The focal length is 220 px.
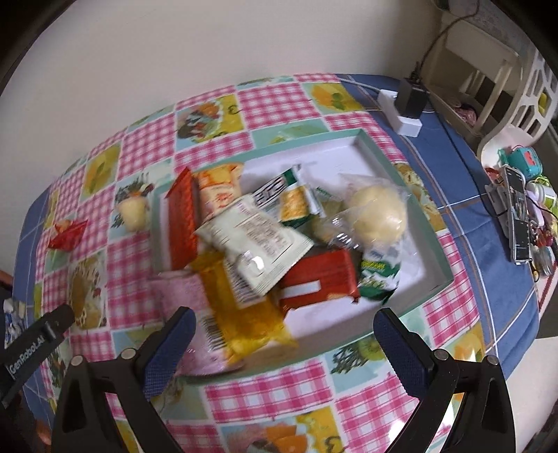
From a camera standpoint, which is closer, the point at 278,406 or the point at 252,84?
the point at 278,406

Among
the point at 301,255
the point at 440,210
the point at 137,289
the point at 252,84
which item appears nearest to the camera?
the point at 301,255

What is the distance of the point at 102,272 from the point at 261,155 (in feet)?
0.915

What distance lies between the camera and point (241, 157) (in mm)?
244

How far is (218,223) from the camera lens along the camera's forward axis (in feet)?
0.578

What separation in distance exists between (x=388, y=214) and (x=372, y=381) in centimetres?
16.2

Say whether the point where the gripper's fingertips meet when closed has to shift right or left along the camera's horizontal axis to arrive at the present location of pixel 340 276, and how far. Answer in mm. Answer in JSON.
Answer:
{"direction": "right", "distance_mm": 48}

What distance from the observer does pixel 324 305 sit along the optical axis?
0.662ft

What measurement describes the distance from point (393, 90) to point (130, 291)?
2.117 feet

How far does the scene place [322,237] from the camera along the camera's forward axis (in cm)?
20.5

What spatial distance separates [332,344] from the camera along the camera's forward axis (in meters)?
0.187

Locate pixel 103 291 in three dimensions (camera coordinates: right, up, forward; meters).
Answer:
(-0.250, -0.065, 0.215)

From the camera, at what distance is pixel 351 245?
0.662ft

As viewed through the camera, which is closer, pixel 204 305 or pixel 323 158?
pixel 204 305

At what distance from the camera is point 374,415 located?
0.496ft

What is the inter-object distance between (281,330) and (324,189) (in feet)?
0.552

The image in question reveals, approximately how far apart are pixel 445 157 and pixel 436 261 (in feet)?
0.735

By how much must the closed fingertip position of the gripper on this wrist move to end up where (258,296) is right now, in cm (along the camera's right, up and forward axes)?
(-2.0, -0.4, 3.8)

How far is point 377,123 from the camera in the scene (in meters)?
0.304

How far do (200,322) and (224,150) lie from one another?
240 mm

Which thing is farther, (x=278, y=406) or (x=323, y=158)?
(x=323, y=158)

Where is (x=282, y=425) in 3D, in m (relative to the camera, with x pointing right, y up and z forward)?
(0.000, -0.178, 0.155)

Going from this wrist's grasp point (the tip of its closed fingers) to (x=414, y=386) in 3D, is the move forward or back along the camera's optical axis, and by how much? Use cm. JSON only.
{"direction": "back", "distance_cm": 7.2}

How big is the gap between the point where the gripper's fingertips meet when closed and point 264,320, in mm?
48

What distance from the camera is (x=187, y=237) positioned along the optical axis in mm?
197

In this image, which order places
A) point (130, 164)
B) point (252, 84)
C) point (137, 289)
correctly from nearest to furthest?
point (137, 289) → point (130, 164) → point (252, 84)

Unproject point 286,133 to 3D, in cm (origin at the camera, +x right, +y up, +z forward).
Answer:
(0.5, 17.0, 29.4)
